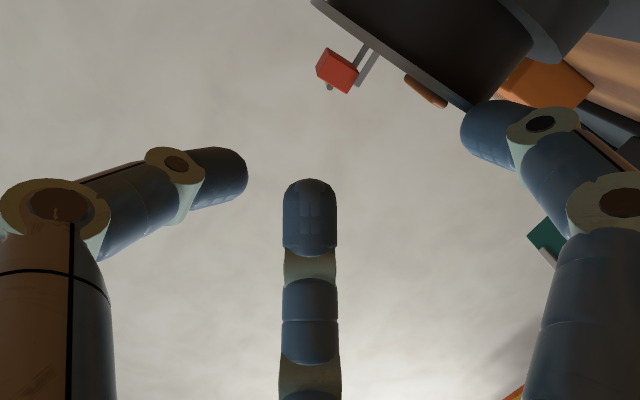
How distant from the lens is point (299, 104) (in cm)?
171.4

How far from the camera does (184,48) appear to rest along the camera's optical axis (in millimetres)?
1560

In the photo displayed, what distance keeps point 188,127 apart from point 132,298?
48.20 inches

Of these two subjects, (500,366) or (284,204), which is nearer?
(284,204)

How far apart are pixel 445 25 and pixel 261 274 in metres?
2.234

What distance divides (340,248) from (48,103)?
63.11 inches

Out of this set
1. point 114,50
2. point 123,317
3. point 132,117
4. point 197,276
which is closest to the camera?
point 114,50

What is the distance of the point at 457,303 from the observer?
248.2cm

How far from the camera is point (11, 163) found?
178.2 cm

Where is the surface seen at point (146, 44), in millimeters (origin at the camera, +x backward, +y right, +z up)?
(-1544, -726, 651)

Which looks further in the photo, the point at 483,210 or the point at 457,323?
the point at 457,323

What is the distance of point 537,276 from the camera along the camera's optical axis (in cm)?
239.3

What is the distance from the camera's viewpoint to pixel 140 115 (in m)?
1.697

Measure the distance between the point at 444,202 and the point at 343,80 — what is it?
5.528 ft

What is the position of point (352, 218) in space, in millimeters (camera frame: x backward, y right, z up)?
(-2068, 182, -104)

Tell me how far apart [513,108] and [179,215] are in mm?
98

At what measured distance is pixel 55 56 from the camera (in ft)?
5.077

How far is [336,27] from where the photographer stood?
5.093 feet

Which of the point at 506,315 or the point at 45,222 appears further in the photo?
the point at 506,315

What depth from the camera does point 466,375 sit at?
292.3 cm

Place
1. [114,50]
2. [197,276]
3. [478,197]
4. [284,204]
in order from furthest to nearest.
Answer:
[197,276] → [478,197] → [114,50] → [284,204]

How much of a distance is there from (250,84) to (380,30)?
1.647 metres

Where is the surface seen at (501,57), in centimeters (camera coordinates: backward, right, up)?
(-11.3, 5.5, 4.3)
